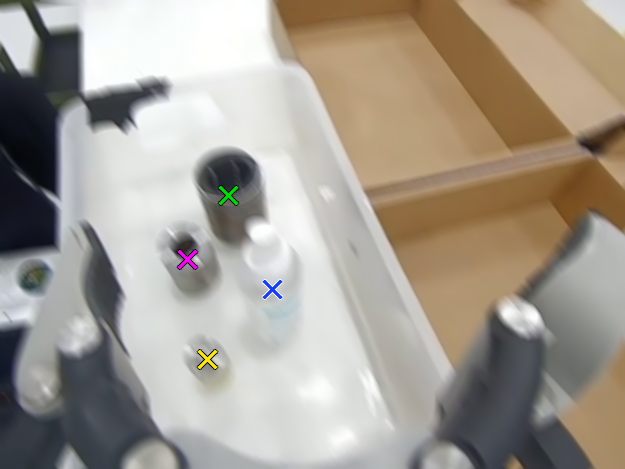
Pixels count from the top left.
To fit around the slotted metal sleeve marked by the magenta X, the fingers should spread 3.5 cm.
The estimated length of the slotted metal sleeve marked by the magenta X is 5.8 cm.
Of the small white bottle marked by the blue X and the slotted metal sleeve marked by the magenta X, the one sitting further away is the slotted metal sleeve.
